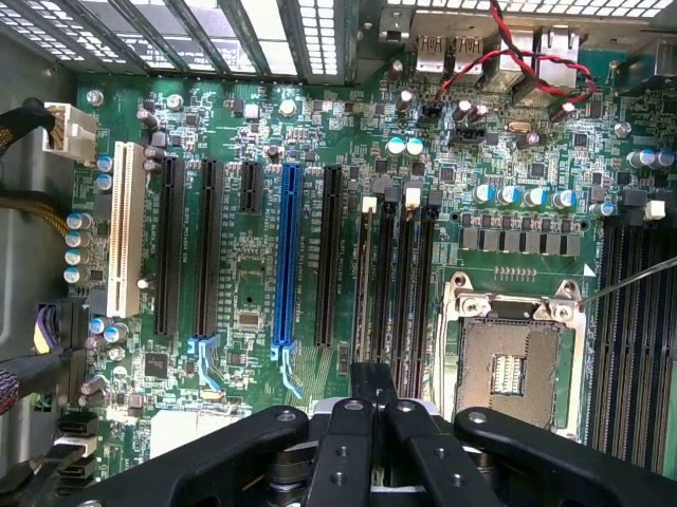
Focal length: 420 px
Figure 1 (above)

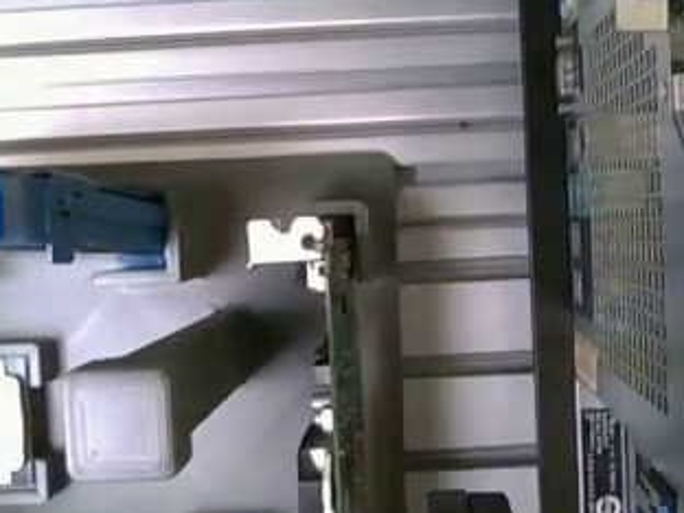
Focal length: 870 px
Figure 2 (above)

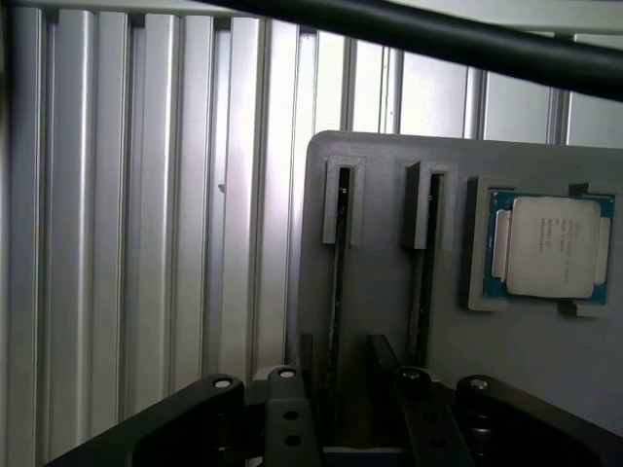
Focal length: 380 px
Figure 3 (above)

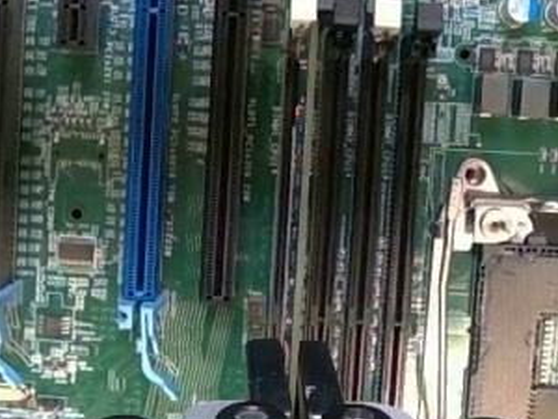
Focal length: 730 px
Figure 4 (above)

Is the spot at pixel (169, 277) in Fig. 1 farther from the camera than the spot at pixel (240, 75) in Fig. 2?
no
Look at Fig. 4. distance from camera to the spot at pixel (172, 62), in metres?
0.194 metres
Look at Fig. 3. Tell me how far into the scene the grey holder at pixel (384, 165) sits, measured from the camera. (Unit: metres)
0.172 metres
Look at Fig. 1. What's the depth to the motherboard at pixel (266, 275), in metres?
0.216 metres
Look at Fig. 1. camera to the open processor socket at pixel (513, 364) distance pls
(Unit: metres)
0.214 metres
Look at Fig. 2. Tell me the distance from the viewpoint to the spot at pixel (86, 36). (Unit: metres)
0.366 metres
